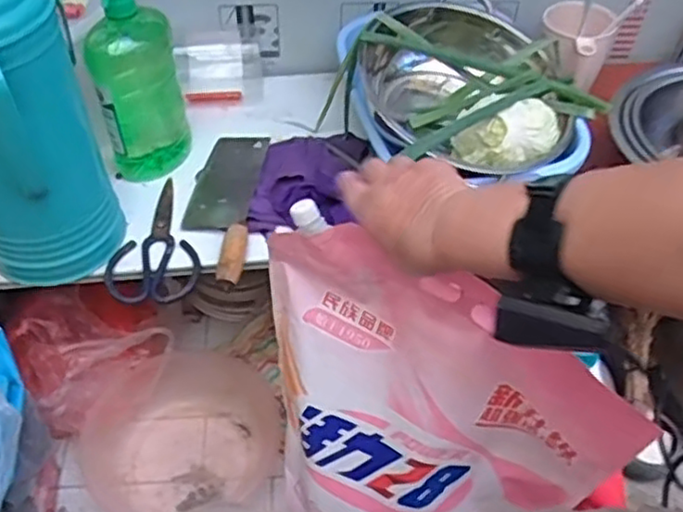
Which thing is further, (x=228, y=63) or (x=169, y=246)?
(x=228, y=63)

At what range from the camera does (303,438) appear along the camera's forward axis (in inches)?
29.36

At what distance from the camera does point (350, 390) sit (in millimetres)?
706

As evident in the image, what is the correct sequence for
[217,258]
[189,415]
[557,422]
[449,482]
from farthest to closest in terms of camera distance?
[189,415] > [217,258] > [449,482] > [557,422]

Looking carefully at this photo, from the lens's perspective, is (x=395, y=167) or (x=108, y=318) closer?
(x=395, y=167)

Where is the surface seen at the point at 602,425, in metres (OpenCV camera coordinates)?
(0.212, 0.138, 0.557)

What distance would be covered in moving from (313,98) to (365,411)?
1.502 feet

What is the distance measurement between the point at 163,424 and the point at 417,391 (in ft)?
1.515

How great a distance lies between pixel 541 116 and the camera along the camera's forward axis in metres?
0.775

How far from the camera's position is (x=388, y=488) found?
71.3 centimetres

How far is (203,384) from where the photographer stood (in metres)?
0.992

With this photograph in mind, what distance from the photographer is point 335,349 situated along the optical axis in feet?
2.315

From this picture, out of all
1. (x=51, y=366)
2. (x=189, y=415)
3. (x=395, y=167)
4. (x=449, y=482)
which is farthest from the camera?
(x=189, y=415)

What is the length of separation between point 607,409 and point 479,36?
0.484 meters

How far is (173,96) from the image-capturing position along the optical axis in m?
0.847

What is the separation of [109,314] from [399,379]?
44.5 centimetres

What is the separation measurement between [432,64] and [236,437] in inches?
22.51

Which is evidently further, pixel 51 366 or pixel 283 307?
pixel 51 366

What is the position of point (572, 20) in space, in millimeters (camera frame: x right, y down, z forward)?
(315, -321, 954)

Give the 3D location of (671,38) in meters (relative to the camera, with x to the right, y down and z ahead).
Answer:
(0.474, -0.312, 1.006)

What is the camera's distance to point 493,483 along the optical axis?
705 millimetres

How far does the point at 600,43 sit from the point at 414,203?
0.507m

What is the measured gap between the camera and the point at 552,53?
0.858 meters
